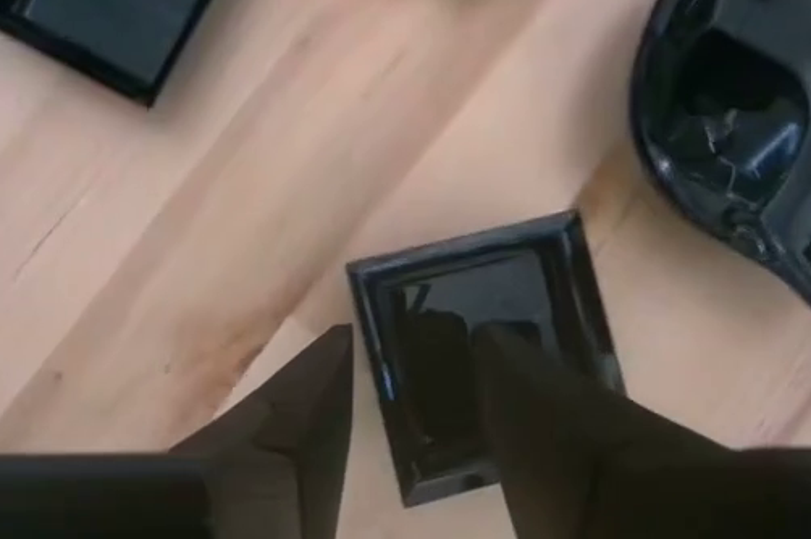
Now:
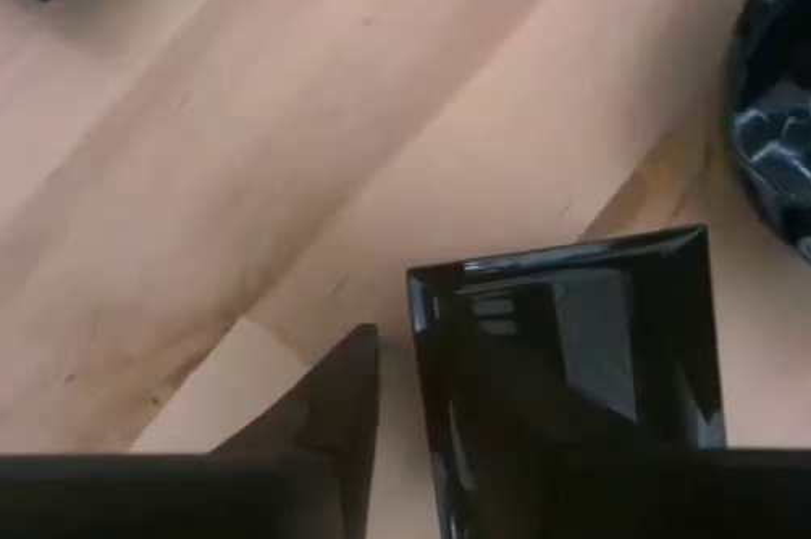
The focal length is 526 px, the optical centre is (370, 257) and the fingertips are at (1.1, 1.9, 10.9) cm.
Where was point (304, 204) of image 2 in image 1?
[329, 225]
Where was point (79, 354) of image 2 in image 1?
[172, 352]
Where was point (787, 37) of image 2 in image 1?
[699, 69]
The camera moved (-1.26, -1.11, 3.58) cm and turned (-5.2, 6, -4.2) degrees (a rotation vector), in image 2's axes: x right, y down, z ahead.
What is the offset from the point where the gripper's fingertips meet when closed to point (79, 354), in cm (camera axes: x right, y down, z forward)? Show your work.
Match in image 1: (172, 352)
Lens distortion: small
Corrected for the turn = (172, 352) rotated by (5.2, -6, 4.2) degrees = (104, 289)
Shift in y = 289 - 354 = -65 px
Pixels from centre = 289 - 257 = 32 px
Depth = (focal length · move down - pixels from centre · move ahead) / shift = (526 · (-1.11) - 32 · 3.58) / (-65) = (-583.86 - 114.56) / (-65) = -698.42 / (-65) = 10.7 cm
Right of the camera = (x - centre x) · depth / focal length = (79 - 370) · 10.7 / 526 = -5.9 cm
Down from the camera = (y - centre y) · depth / focal length = (354 - 257) · 10.7 / 526 = 2.0 cm
Offset = (right, down, depth) - fingertips = (-5.9, 2.0, 10.7) - (1.1, 1.9, 10.9) = (-7.0, 0.1, -0.2) cm
Between the fingers? no
